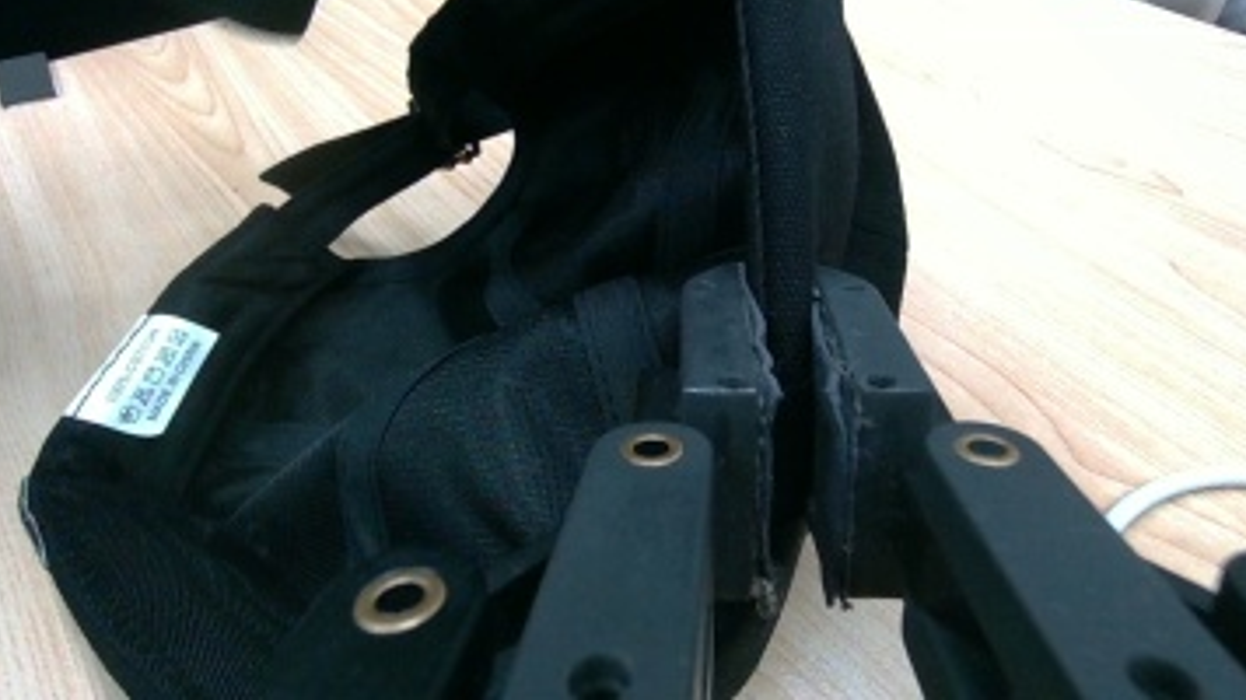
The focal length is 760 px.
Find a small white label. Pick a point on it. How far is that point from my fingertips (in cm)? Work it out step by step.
Where the fingertips would meet: at (766, 323), depth ≈ 11.2 cm
Small white label: at (127, 400), depth ≈ 18.3 cm
Forward = object depth - fingertip depth = 18.3 - 11.2 = 7.1 cm
Right of the fingertips ≈ -14.9 cm
Down from the fingertips ≈ 2.3 cm
Straight-line distance = √(forward² + right² + down²) = √(7.1² + (-14.9)² + 2.3²) = 16.7 cm
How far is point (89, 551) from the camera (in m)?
0.17
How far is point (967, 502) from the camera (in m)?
0.06
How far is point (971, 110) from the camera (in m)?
0.36
